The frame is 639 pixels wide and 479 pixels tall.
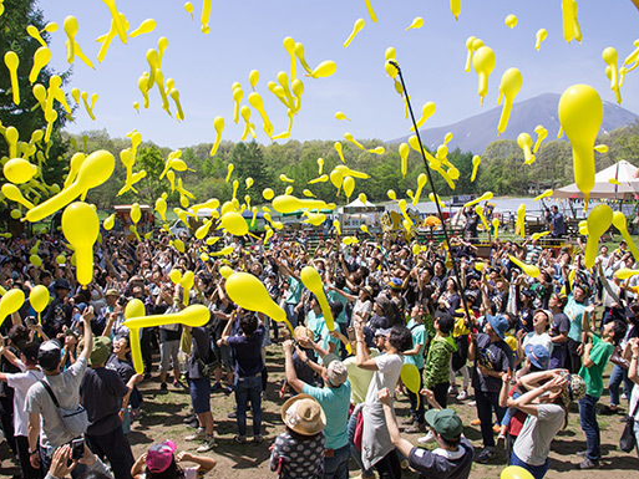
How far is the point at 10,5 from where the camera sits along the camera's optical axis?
1243 centimetres

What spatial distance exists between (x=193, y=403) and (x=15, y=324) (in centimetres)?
195

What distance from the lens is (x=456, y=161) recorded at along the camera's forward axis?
7215 centimetres

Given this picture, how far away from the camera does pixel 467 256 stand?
1179 cm

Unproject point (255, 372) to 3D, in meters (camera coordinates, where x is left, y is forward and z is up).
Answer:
(0.68, 5.14, -1.41)

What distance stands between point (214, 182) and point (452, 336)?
56.9 meters

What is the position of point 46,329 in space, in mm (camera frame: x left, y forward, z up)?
(3735, 6508, -1227)

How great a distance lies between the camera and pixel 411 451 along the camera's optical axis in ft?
9.44

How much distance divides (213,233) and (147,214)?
6690 mm

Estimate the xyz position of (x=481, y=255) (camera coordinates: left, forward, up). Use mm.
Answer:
(-4455, 13732, -447)

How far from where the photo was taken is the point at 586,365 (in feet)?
15.9

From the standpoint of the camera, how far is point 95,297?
6.86 meters

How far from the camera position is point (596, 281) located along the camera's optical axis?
393 inches

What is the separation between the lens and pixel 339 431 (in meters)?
3.61

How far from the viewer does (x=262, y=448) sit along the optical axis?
5.23 meters

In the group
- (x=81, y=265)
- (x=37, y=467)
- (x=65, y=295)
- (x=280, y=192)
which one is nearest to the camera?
(x=81, y=265)

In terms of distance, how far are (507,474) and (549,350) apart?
317 cm

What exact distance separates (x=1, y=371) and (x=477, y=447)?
468 centimetres

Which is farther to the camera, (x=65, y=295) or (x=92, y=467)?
(x=65, y=295)

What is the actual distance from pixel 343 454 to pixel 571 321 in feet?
12.7

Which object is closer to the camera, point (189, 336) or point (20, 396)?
point (20, 396)

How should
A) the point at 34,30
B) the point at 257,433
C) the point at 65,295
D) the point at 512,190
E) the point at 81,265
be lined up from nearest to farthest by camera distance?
the point at 81,265 < the point at 34,30 < the point at 257,433 < the point at 65,295 < the point at 512,190

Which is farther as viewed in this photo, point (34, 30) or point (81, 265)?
point (34, 30)
